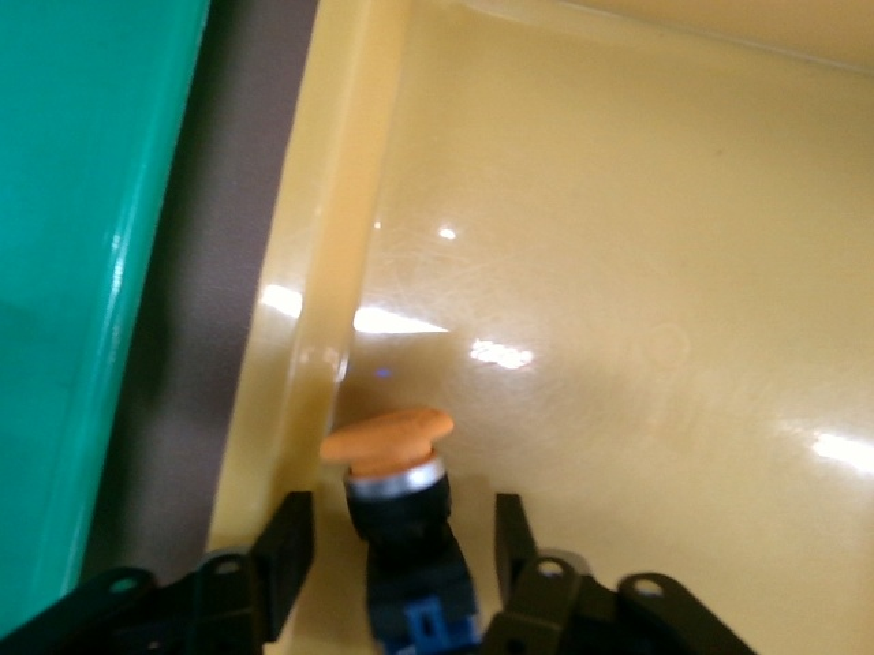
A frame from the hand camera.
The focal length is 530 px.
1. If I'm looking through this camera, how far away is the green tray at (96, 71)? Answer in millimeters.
168 mm, roughly.
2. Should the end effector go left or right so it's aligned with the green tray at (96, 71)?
It's left for the green tray at (96, 71).
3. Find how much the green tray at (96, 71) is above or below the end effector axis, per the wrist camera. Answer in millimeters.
You need 141 mm up.
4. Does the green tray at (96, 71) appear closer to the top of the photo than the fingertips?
Yes.
